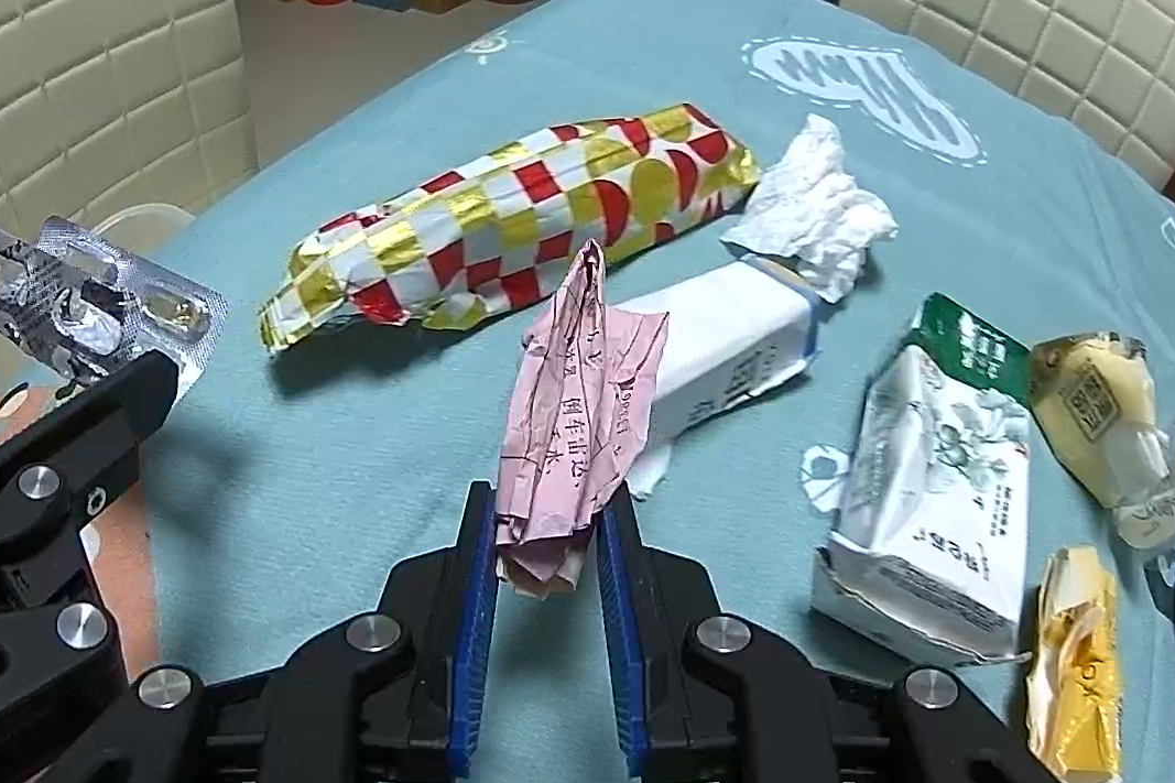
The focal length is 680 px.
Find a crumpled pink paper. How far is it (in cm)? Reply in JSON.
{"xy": [585, 398], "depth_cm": 12.4}
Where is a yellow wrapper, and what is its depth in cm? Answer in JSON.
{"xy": [1074, 664], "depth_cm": 13.9}
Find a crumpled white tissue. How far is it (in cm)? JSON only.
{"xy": [814, 213], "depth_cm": 23.9}
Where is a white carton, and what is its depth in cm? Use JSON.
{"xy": [728, 367], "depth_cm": 18.8}
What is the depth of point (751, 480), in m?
0.192
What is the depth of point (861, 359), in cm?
22.7
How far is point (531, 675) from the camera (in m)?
0.150
